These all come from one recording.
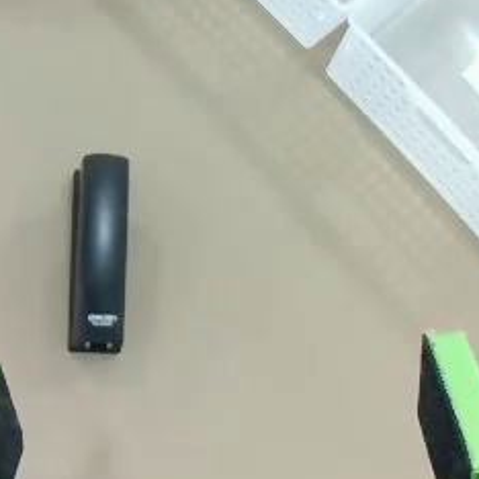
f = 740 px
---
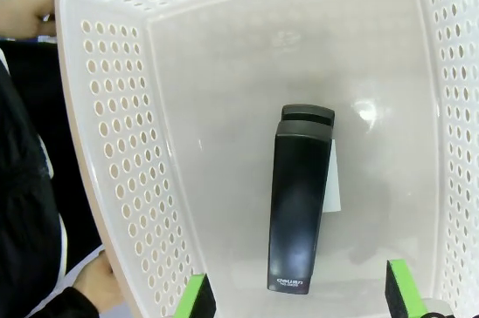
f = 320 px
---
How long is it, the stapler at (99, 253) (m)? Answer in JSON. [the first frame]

{"result_m": 0.117}

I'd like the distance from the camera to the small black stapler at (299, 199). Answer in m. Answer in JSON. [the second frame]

{"result_m": 0.167}

